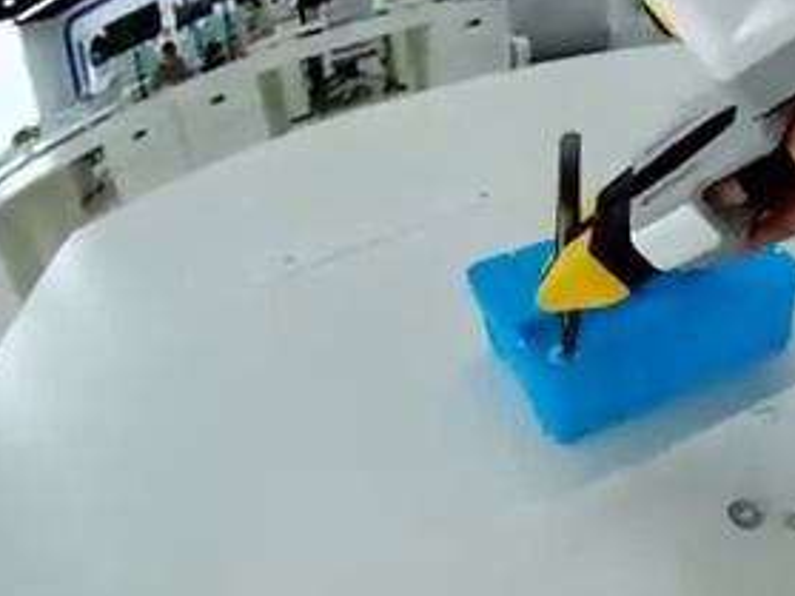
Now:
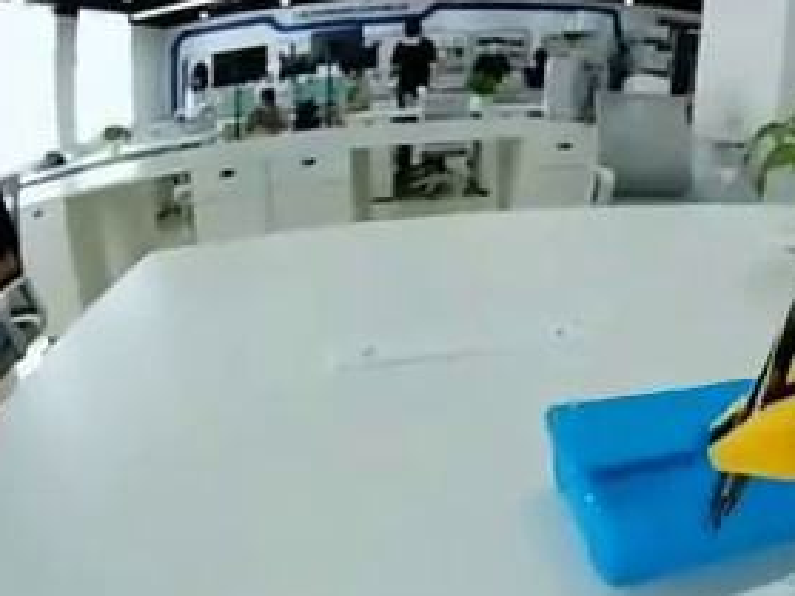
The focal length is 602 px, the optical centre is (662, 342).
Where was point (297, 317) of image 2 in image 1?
[220, 247]
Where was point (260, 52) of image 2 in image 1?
[152, 9]
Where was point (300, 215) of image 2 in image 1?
[217, 152]
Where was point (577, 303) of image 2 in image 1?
[498, 165]
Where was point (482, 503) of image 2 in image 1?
[422, 382]
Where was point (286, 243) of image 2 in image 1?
[202, 180]
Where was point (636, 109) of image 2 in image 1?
out of view
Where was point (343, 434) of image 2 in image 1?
[276, 348]
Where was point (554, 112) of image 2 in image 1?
out of view
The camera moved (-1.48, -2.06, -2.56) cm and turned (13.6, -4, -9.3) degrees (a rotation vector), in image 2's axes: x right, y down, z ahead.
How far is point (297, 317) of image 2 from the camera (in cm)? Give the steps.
In image 1: (220, 247)
Lens distortion: too large to triangulate
Depth by eye ~ 60.8 cm
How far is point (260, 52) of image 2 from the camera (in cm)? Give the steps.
In image 1: (152, 9)
Lens distortion: too large to triangulate
Depth by eye ~ 374.5 cm
